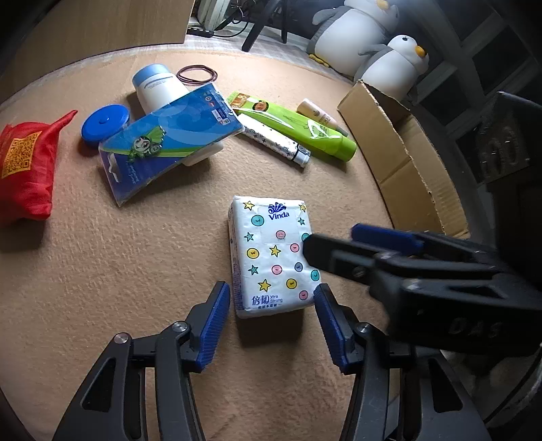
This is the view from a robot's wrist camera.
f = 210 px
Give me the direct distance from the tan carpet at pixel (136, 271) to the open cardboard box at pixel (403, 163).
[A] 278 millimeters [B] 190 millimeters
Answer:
[A] 278 millimeters
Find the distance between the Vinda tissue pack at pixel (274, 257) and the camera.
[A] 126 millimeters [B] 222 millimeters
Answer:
[A] 126 millimeters
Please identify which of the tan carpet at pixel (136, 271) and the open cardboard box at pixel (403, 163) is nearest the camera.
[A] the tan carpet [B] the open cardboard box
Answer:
[A] the tan carpet
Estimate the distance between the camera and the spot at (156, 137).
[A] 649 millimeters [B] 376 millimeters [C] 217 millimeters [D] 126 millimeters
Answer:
[D] 126 millimeters
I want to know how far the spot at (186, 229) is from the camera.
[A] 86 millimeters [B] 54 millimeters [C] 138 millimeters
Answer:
[C] 138 millimeters
